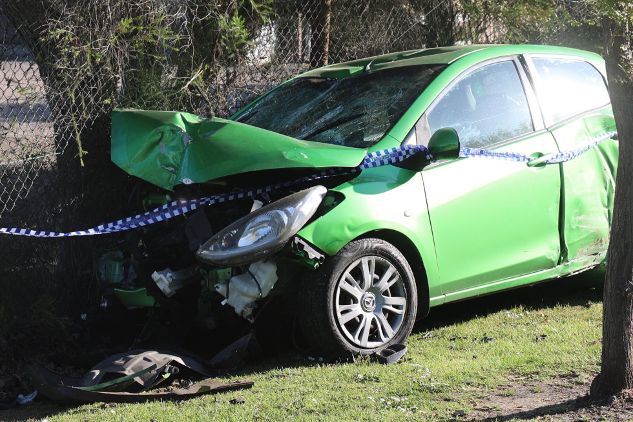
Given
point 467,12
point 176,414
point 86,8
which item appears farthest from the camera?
point 467,12

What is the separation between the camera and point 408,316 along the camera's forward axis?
19.7ft

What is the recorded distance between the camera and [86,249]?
21.8 ft

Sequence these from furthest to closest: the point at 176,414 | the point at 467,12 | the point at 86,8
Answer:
the point at 467,12, the point at 86,8, the point at 176,414

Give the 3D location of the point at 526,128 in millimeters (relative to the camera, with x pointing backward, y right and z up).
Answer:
(-6753, 1364, 536)

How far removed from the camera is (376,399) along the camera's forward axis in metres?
5.17

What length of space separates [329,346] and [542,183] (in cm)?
184

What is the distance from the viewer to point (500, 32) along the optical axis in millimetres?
9310

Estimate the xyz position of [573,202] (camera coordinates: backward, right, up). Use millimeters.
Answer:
(-6794, 1676, 54)

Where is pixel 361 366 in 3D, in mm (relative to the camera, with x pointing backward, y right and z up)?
(-5713, 245, -832)

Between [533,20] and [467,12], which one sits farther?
[467,12]

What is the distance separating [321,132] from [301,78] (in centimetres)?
89

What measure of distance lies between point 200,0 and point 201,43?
0.33 meters

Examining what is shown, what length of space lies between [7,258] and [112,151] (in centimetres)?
87

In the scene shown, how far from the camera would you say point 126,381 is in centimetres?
548

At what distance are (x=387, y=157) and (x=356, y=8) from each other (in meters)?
2.68

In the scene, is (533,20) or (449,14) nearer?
(533,20)

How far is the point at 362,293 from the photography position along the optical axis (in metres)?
5.84

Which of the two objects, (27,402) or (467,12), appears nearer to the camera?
(27,402)

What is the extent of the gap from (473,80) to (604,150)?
3.76 feet

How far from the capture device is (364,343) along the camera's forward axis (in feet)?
19.2

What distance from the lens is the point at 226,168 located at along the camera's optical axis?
5718 millimetres

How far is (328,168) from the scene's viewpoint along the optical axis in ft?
19.6
